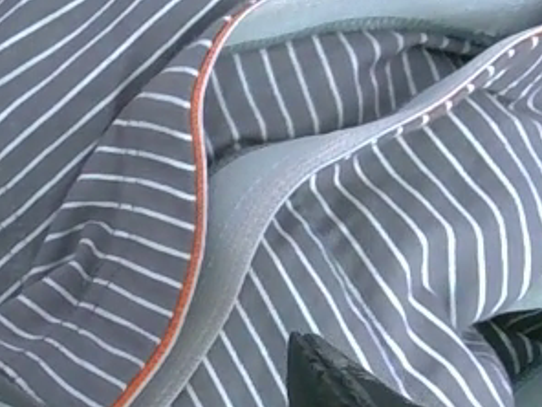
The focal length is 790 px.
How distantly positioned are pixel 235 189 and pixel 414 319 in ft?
0.17

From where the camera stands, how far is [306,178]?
0.17 m

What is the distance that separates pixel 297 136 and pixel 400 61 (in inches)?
1.27

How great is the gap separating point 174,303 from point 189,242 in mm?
13

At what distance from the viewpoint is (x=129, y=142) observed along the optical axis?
0.563 ft

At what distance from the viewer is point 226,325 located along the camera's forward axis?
18.0 centimetres

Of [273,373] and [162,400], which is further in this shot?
[273,373]

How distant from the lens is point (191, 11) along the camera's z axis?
18.8 centimetres

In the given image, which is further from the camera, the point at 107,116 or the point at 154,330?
the point at 107,116

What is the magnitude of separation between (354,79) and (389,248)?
4.0 cm

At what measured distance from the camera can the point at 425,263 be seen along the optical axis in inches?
7.23

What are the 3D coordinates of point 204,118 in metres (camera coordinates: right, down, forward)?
(-0.016, -0.019, 0.179)

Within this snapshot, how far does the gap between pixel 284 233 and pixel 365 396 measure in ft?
0.23

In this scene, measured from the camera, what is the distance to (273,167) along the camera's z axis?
170mm

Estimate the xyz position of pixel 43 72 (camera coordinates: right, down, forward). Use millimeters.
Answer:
(-52, -30, 176)

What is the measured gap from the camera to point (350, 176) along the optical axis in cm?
18.4

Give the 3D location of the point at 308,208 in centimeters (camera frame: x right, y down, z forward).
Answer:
(0.8, 0.1, 18.2)

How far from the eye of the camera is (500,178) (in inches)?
7.54

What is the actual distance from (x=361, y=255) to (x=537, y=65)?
5.9 centimetres

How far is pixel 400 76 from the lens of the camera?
0.639ft
